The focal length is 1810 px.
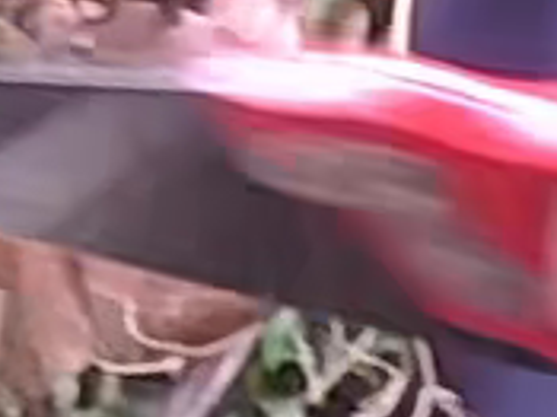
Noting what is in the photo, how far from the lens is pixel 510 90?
1.145 ft

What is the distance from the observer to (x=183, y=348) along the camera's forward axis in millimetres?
531

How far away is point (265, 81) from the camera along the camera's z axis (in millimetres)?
371

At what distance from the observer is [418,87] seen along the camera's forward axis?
0.35 meters

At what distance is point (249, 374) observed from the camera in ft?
1.77

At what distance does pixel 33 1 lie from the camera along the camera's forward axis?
613mm

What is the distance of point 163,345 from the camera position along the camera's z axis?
1.742 feet

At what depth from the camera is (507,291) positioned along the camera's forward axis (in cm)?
36.8

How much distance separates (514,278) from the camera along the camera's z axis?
1.200 feet
